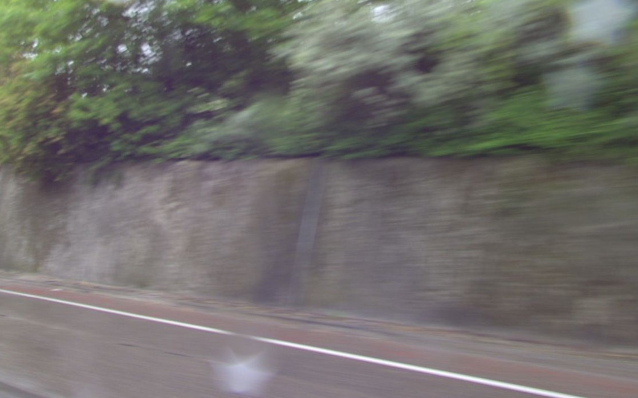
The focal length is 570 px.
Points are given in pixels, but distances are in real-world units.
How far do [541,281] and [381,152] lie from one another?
2.76 meters

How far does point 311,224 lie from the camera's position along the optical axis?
8.85 m

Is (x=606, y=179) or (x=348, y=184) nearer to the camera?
(x=606, y=179)

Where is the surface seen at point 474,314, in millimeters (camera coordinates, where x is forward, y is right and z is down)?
(7097, 1800, 1325)

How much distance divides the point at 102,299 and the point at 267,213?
13.4ft

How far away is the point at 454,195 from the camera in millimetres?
7684

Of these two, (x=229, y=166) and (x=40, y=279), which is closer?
(x=229, y=166)

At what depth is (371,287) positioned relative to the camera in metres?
7.97

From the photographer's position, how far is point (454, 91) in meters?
7.51

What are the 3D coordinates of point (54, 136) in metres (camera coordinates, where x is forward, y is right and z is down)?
(12.80, -6.29, -1.47)

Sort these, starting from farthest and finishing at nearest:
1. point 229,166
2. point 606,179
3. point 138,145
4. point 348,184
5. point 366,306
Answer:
point 138,145 → point 229,166 → point 348,184 → point 366,306 → point 606,179

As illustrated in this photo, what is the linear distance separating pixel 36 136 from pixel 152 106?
353cm

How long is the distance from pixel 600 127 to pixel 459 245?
6.41ft

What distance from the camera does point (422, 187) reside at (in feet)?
26.2

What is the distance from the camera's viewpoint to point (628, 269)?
20.9 feet

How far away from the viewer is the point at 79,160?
1404cm

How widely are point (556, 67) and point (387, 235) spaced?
2882 millimetres

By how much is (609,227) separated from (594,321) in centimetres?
98

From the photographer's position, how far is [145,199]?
11.5m

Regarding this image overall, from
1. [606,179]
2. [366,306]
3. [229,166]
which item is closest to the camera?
[606,179]

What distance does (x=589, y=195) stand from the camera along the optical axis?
6.78 metres

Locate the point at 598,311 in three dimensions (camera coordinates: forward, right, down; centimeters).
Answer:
(642, 283, 114)

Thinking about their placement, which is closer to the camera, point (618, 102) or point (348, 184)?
point (618, 102)
